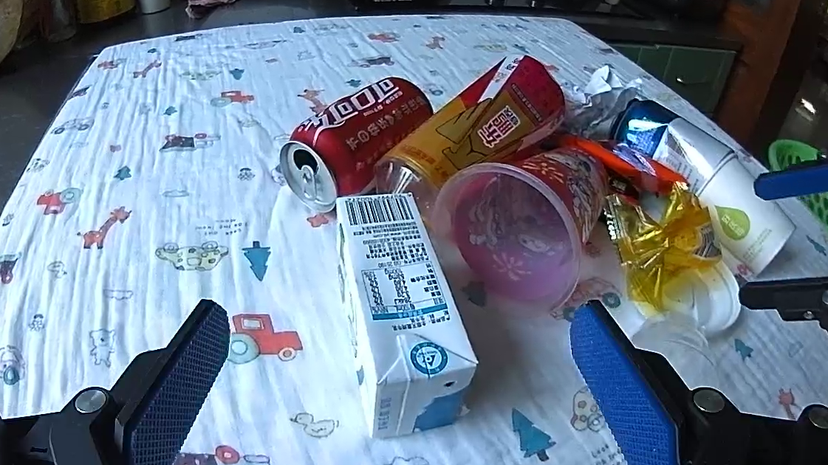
[INFO] point-to-point distance the milk carton seen at (x=405, y=317)–the glossy metal red can seen at (x=357, y=139): 13.9cm
[INFO] the glossy metal red can longest visible dimension: 12.1cm
[INFO] greater camera distance (the milk carton, the glossy metal red can): the glossy metal red can
[INFO] depth to the tablecloth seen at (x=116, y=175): 33.5cm
